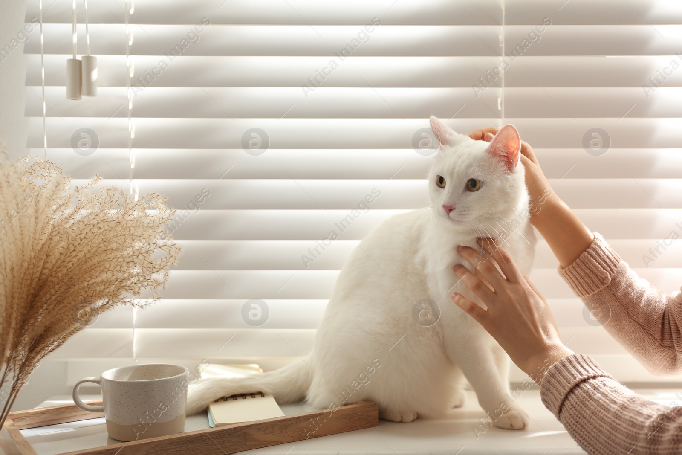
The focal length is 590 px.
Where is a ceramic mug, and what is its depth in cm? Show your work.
Position in the image: (141, 400)
Opposite edges: (76, 403), (186, 398)
Size in pixels = √((186 - 76)² + (403 - 398)²) = 110 px
True size ≈ 11.5 cm
Depth = focal length · true size / size in pixels = 590 · 11.5 / 110 = 61.7 cm
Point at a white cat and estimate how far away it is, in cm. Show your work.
Position in the image: (414, 302)
Opposite edges: (321, 409), (518, 133)
Size in pixels = √((518 - 321)² + (409 - 133)²) = 339 px
True size ≈ 39.7 cm
Depth = focal length · true size / size in pixels = 590 · 39.7 / 339 = 69.1 cm
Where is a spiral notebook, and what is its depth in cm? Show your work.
Position in the image: (241, 400)
Opposite edges: (201, 372), (269, 418)
Size in pixels = √((269 - 201)² + (418 - 372)²) = 82 px
True size ≈ 9.5 cm
Depth = focal length · true size / size in pixels = 590 · 9.5 / 82 = 68.4 cm
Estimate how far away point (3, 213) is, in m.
0.524
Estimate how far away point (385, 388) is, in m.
0.680
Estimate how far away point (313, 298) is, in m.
0.790
